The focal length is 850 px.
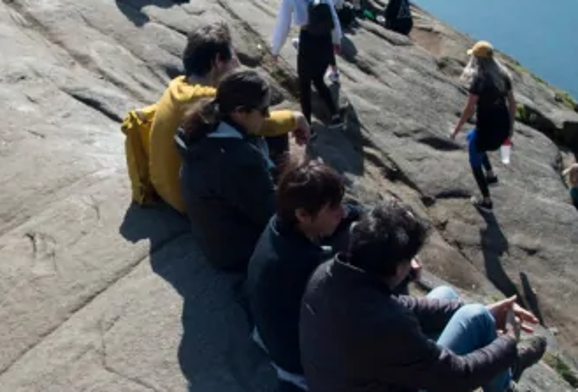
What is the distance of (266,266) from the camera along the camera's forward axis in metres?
5.10

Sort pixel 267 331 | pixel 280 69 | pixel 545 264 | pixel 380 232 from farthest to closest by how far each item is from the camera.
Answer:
pixel 280 69 → pixel 545 264 → pixel 267 331 → pixel 380 232

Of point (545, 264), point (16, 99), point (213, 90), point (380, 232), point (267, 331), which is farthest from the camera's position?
point (545, 264)

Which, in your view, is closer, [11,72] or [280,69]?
[11,72]

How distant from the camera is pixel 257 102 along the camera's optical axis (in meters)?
5.94

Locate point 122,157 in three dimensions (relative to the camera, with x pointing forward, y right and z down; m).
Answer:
(8.95, -1.70, -0.40)

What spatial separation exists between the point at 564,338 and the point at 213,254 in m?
6.44

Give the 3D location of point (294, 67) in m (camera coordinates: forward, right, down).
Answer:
(14.73, 0.10, -2.23)

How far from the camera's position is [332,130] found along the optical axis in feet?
42.6

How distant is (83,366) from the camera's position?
6.12 meters

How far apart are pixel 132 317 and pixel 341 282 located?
2.61 meters

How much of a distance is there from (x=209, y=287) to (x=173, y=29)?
872cm

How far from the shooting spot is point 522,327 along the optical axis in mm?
5985

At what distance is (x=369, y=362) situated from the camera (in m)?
4.37

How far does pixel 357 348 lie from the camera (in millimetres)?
4348

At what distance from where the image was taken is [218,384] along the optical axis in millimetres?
5719

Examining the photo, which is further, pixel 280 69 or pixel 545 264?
pixel 280 69

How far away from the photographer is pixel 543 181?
13945 mm

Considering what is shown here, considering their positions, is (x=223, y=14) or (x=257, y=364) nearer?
(x=257, y=364)

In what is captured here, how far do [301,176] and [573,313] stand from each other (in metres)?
7.89

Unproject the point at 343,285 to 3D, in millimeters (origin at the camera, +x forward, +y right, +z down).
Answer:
(4308, 280, 454)

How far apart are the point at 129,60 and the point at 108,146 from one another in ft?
12.9

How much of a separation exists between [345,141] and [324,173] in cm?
824
